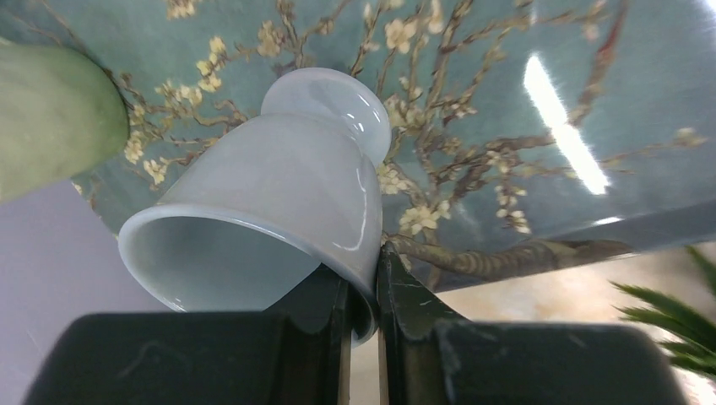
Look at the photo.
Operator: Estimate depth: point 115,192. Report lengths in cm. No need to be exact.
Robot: roughly 31 cm
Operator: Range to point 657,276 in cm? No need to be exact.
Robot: roughly 19 cm
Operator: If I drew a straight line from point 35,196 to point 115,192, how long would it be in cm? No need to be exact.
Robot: roughly 8 cm
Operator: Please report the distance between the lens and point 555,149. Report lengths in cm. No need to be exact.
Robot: roughly 18 cm
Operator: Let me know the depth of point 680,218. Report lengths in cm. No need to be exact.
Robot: roughly 17 cm
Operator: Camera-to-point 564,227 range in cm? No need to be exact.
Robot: roughly 20 cm
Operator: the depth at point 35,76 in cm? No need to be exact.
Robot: roughly 21 cm
